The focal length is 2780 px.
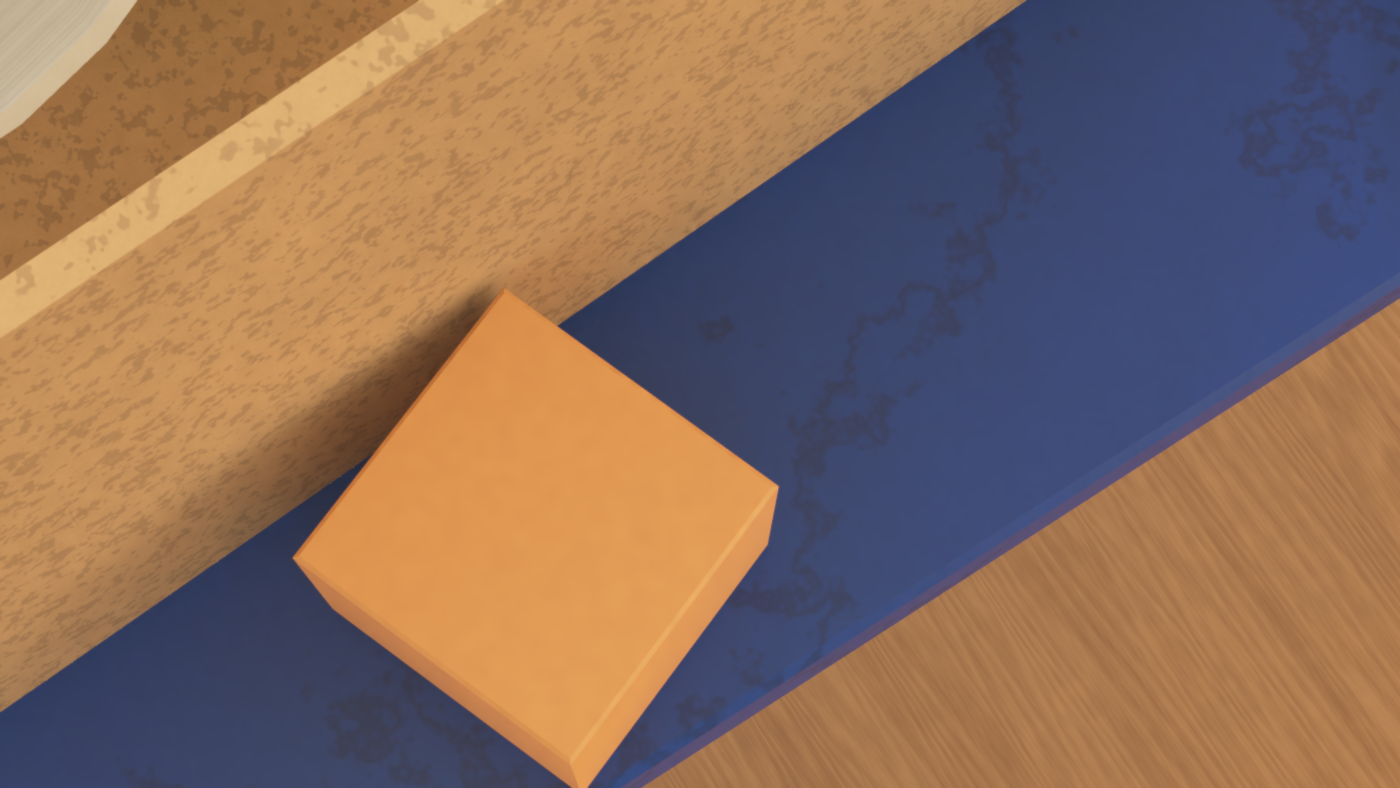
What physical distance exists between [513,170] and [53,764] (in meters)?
0.16

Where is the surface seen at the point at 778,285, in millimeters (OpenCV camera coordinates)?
(15, -21, 530)

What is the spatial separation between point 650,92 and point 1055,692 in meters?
0.75

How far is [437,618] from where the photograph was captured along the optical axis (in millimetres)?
457

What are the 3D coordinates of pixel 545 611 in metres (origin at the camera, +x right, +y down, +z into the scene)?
(-0.025, 0.036, 0.457)

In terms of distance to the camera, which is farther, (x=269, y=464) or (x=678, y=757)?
(x=678, y=757)

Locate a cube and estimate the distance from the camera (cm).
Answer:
[541, 539], 46.0 cm

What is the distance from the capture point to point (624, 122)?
0.44 meters

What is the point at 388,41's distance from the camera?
361mm

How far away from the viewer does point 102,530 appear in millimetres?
452

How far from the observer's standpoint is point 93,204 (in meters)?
0.53

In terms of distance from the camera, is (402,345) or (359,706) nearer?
(402,345)

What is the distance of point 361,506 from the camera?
0.46m

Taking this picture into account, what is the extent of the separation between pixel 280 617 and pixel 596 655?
0.278ft

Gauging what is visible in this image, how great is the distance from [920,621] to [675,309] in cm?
64.4

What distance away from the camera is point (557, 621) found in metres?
0.46

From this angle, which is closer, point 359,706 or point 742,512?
point 742,512

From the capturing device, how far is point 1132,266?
532 mm
